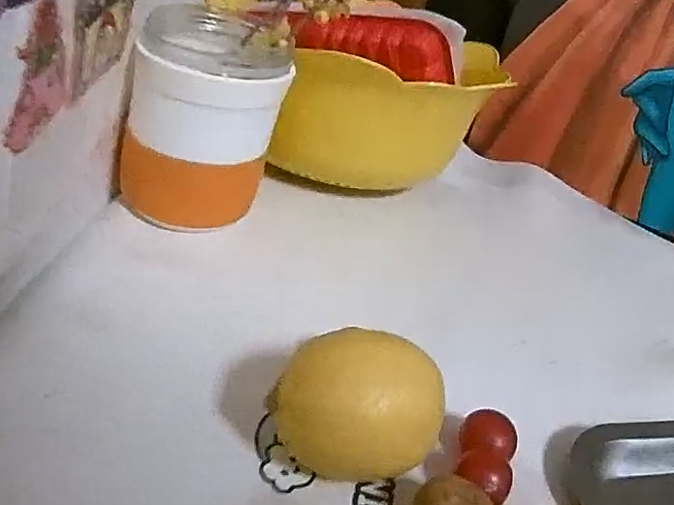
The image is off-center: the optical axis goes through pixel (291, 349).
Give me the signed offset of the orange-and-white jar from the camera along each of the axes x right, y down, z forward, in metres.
(-0.040, -0.130, 0.328)

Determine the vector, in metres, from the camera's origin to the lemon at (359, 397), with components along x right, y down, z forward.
(0.022, 0.012, 0.236)

